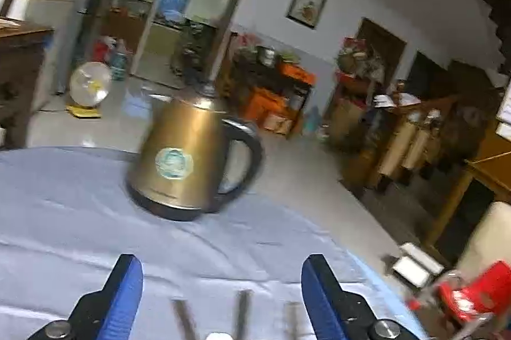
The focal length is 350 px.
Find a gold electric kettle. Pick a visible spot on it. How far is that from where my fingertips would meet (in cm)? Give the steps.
Where the fingertips would meet: pixel (218, 262), depth ≈ 13.1 cm
Gold electric kettle: pixel (176, 173), depth ≈ 56.4 cm
Forward = object depth - fingertip depth = 56.4 - 13.1 = 43.3 cm
Right of the fingertips ≈ -6.8 cm
Down from the fingertips ≈ -3.2 cm
Distance = sqrt(forward^2 + right^2 + down^2) = sqrt(43.3^2 + (-6.8)^2 + (-3.2)^2) = 43.9 cm
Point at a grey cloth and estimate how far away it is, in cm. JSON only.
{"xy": [20, 232], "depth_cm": 41.2}
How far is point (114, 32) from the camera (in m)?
4.246
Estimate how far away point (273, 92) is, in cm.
444.7
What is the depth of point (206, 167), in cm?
58.5
